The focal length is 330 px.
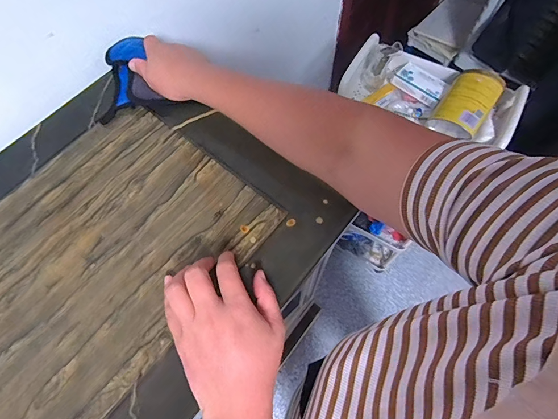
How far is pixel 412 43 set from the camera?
5.526 ft

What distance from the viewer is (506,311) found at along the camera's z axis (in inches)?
8.10

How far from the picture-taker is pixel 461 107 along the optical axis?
712 mm

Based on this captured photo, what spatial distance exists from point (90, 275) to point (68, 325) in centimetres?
5.5

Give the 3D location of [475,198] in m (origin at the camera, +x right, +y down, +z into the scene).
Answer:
(0.149, -0.008, 0.248)

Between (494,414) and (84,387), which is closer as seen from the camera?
(494,414)

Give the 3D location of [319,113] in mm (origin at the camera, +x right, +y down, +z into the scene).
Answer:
(43, -102, 347)

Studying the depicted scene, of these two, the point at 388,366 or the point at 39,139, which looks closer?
the point at 388,366

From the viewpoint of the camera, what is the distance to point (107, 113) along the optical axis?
0.470 m

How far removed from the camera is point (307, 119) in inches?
13.92

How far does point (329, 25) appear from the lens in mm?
993

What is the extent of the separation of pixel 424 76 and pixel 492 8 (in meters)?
0.867

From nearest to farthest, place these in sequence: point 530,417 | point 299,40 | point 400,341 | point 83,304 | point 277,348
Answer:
point 530,417 < point 400,341 < point 277,348 < point 83,304 < point 299,40

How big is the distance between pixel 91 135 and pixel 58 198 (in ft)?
0.323

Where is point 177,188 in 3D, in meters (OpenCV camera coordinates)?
(-0.131, -0.027, 0.420)

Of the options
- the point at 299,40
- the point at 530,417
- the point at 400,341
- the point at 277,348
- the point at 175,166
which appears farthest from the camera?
the point at 299,40

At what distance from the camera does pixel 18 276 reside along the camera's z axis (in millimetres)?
377

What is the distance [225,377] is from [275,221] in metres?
0.175

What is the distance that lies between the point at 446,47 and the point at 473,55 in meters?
0.154

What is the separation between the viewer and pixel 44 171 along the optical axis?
1.432ft

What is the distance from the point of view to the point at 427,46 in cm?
163.5

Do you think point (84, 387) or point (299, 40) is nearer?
point (84, 387)

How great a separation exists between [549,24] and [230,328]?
1.574 metres
